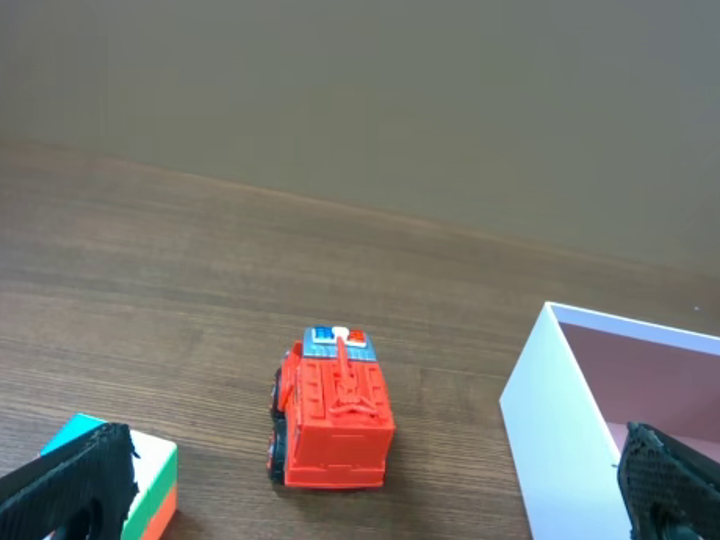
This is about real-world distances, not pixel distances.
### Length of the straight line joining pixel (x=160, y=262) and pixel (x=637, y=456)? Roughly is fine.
42 cm

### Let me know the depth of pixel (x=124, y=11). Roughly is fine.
52 cm

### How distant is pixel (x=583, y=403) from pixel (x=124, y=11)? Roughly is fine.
55 cm

